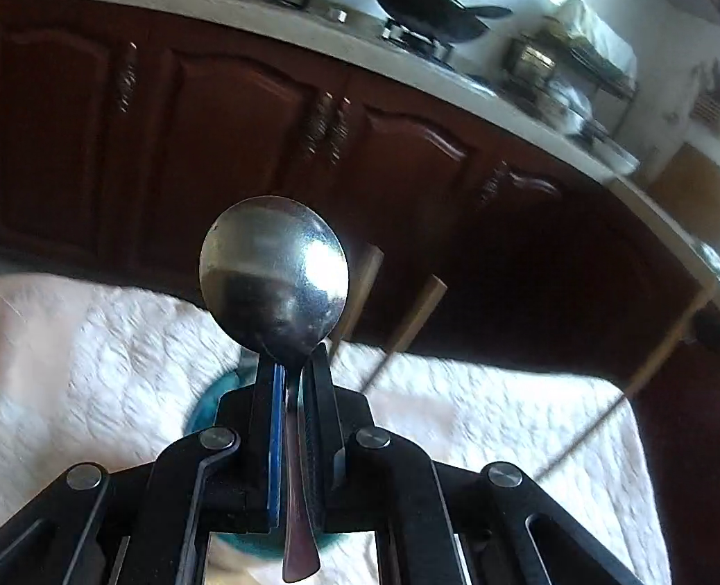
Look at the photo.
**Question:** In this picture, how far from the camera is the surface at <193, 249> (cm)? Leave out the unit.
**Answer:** 95.7

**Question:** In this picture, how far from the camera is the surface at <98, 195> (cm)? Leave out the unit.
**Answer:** 80.6

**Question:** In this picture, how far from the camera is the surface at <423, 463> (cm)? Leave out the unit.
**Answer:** 7.7

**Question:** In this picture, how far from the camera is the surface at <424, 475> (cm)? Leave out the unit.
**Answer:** 7.4

